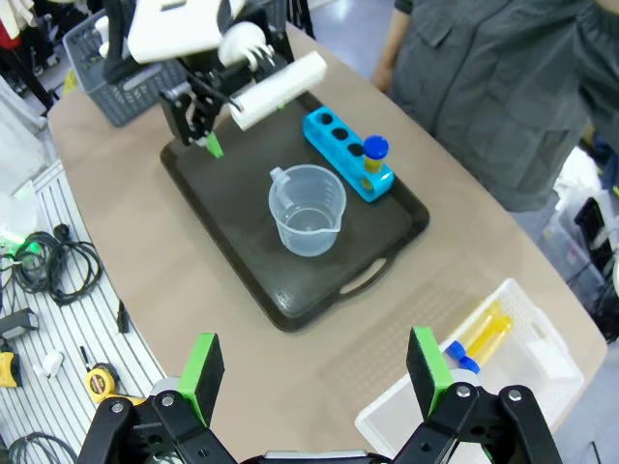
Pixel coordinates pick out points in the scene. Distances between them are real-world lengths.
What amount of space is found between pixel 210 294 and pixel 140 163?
29.0 centimetres

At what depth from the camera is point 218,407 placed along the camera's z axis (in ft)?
1.47

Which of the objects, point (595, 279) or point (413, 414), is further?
point (595, 279)

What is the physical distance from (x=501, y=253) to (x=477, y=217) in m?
0.07

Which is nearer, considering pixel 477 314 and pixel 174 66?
pixel 477 314

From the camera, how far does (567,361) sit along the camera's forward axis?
1.292 ft

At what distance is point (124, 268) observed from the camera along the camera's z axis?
0.52m

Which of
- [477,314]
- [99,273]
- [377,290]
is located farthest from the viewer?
[99,273]

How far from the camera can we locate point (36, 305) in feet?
2.07

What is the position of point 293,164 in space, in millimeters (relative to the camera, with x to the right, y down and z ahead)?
(-28, -123, 575)

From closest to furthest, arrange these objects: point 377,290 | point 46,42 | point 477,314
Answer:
point 477,314 < point 377,290 < point 46,42

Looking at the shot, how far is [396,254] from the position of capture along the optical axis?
49.4 cm

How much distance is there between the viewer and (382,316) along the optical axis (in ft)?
1.61

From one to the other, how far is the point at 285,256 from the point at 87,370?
472 millimetres

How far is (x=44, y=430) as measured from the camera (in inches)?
20.86

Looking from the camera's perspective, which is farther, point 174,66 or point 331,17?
point 331,17

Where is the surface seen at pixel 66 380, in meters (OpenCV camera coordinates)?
(-0.521, 0.302, 0.576)

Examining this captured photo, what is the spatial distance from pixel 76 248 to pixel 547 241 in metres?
1.80

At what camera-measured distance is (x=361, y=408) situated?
447 mm

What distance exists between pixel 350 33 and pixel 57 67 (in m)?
2.14

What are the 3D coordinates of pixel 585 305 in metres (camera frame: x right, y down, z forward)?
(1.329, 0.324, 1.299)

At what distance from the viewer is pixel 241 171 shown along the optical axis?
1.880 ft

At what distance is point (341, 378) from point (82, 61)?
0.90m
